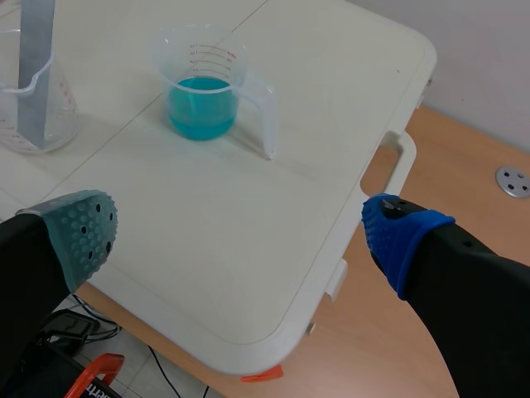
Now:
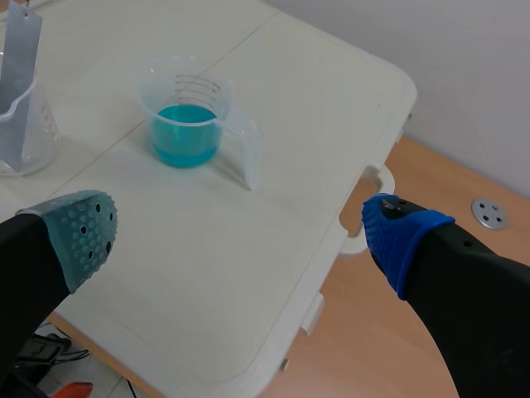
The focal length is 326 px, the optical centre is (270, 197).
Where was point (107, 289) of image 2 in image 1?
[133, 259]
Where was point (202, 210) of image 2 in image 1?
[222, 180]
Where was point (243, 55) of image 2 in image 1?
[256, 26]
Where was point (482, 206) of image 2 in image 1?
[507, 174]
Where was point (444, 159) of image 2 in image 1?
[466, 128]
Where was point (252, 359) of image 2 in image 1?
[278, 323]
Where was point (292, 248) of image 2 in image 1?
[314, 215]
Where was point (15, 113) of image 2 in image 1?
[36, 86]
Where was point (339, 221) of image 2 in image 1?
[361, 188]
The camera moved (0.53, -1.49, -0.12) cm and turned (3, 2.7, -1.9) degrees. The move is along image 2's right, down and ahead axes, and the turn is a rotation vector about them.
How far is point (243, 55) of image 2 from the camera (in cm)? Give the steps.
In image 1: (256, 26)
Lens distortion: small
Corrected for the turn = (256, 26) rotated by (-3, -2.7, 1.9) degrees = (246, 46)
Shift in y = 46 − 55 = -9 px, too small to triangulate
Estimated depth ≈ 48.0 cm
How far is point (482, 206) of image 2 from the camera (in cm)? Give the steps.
In image 1: (507, 174)
Lens distortion: too large to triangulate
Estimated depth ≈ 70.4 cm
